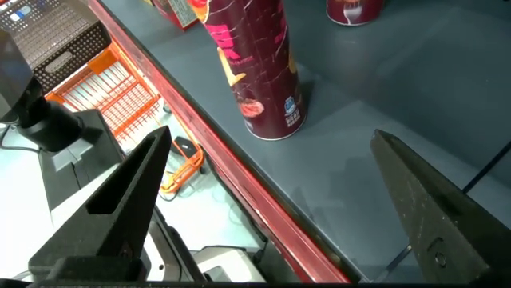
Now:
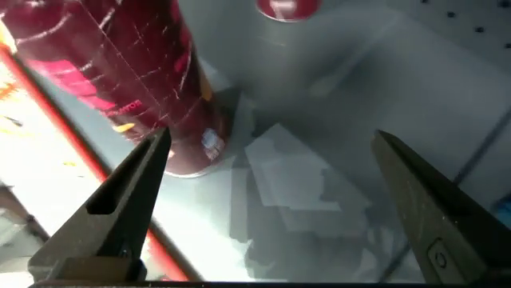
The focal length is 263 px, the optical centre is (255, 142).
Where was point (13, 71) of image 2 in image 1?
[161, 76]
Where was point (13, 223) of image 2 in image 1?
hidden
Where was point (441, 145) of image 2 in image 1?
out of view
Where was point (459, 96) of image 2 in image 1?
out of view
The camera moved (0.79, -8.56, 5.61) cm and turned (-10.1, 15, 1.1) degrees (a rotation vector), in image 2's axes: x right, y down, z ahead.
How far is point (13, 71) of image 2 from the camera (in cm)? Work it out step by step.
In image 1: (161, 76)
Lens distortion: small
Without the rotation = (161, 76) rotated by (10.1, -15, -1.1) degrees = (60, 12)
Parallax in y = 12 - 71 = -59 px
Pixels from centre = 12 - 142 = -130 px
Depth = (focal length × move down - pixels from centre × move ahead) / parallax = (263 × (-8.56) - (-130) × 5.61) / (-59) = (-2251.28 - (-729.3)) / (-59) = -1521.98 / (-59) = 25.8 cm
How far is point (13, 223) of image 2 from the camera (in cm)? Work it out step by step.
In image 1: hidden, so can't triangulate
Depth ≈ 34.3 cm
